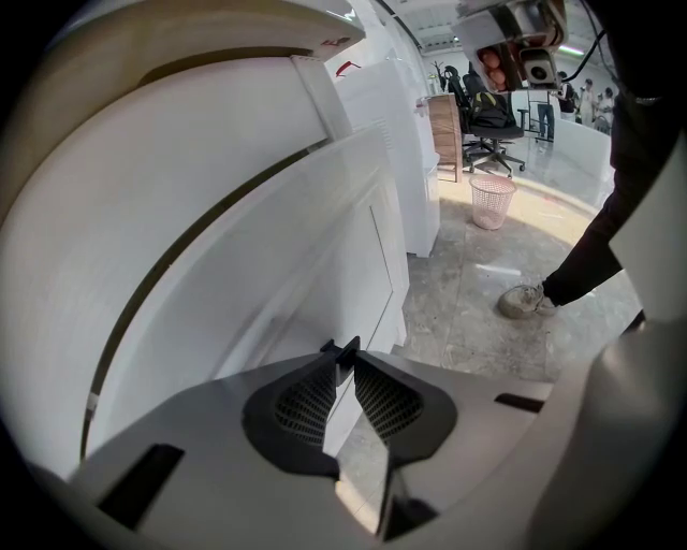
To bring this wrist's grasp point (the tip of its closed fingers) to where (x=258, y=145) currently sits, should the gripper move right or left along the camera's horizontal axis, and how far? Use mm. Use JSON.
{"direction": "left", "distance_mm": 65}

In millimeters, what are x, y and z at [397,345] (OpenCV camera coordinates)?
(203, 266, 568)

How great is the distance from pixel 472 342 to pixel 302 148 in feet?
2.283

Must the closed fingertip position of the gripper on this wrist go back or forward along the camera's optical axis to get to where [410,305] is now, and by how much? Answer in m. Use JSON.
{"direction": "forward", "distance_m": 0.542}

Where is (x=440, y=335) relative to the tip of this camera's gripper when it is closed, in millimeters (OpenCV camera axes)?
(347, 171, 416)

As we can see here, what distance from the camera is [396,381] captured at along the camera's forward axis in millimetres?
69

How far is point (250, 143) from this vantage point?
7.9 cm

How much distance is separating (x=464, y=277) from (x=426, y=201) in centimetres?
37.4

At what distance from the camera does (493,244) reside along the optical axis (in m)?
0.671

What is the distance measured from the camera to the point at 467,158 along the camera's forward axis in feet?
4.291

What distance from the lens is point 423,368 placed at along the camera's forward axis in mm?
74

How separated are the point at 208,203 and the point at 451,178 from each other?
1.787 meters

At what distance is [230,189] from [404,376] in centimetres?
14.0

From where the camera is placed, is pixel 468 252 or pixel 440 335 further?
pixel 468 252

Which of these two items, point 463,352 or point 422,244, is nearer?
point 463,352

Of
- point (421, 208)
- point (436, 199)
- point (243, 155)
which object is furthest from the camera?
point (436, 199)

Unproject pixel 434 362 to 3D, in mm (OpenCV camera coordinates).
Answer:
(311, 303, 479)

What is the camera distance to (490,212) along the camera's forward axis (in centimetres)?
68.5

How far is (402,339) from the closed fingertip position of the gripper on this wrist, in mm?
515

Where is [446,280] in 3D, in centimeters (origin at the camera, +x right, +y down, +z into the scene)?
(45.5, 2.7, 65.6)

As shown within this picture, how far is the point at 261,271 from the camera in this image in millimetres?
92

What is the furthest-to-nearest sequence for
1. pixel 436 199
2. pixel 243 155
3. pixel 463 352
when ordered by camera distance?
pixel 436 199 → pixel 463 352 → pixel 243 155

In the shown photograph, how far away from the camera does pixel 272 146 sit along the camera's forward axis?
0.299ft

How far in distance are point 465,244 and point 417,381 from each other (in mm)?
929

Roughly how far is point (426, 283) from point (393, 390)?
70.9 centimetres

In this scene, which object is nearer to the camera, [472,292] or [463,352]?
[463,352]

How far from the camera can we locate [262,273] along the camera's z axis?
0.093m
